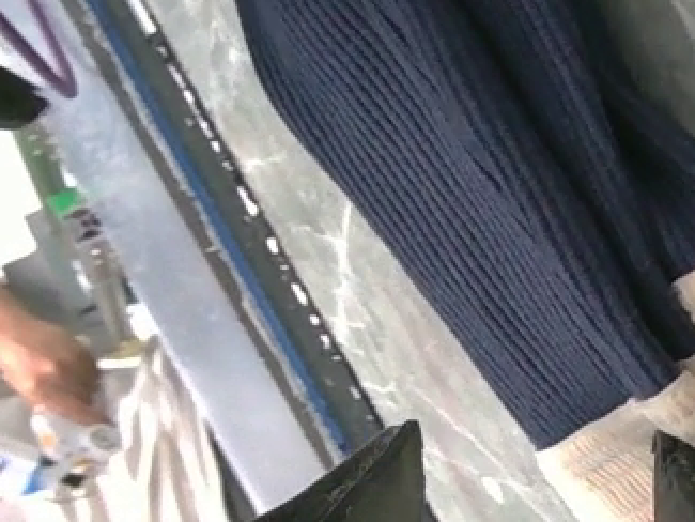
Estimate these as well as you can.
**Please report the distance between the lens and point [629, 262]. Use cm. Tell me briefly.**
Estimated at 12.3 centimetres.

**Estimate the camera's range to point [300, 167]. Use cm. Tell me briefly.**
Roughly 29.8 centimetres from the viewpoint.

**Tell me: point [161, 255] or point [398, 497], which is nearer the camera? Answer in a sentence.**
Point [398, 497] is nearer the lens.

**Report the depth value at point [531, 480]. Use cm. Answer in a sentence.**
The camera is 23.6 centimetres from point [531, 480].

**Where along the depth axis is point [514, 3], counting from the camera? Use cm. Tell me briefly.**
Looks like 12.8 centimetres.

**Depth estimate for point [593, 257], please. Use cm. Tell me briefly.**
12.3 centimetres from the camera.

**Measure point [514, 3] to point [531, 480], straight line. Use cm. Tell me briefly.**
Approximately 14.4 centimetres.

